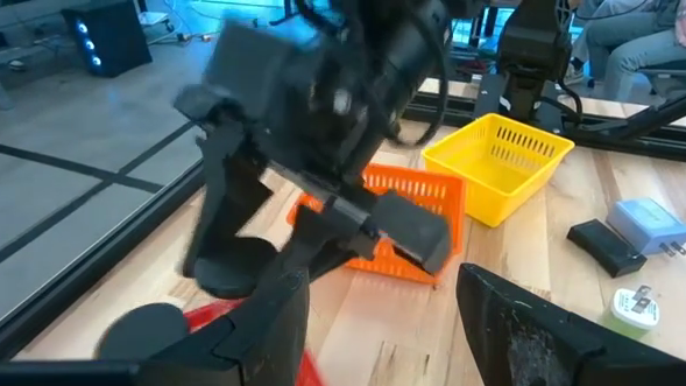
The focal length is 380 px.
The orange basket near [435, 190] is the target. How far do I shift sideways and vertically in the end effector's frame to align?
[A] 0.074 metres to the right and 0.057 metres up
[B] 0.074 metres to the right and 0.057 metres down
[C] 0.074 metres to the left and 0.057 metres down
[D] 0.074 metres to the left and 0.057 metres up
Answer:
B
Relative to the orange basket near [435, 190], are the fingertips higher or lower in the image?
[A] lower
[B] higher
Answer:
A
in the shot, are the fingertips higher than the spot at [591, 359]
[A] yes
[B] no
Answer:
A
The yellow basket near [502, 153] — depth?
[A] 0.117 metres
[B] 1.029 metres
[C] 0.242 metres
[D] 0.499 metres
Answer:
D
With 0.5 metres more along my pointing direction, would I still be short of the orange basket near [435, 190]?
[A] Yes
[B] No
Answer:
B
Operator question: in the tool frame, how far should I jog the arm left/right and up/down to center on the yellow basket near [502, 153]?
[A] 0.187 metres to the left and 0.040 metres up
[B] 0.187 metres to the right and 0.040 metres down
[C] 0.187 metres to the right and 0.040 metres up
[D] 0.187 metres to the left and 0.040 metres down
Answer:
B
